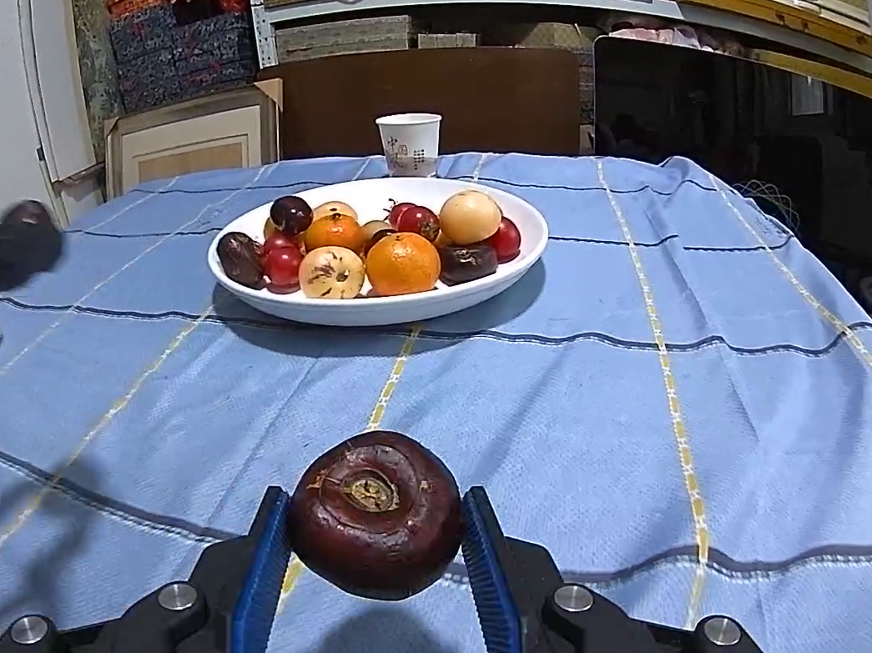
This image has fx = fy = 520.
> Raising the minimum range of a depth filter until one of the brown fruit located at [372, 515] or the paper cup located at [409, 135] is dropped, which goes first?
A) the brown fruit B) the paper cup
A
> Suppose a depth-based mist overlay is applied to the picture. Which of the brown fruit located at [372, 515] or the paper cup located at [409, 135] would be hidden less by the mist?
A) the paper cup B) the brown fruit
B
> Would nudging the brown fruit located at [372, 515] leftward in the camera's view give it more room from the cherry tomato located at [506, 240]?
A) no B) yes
B
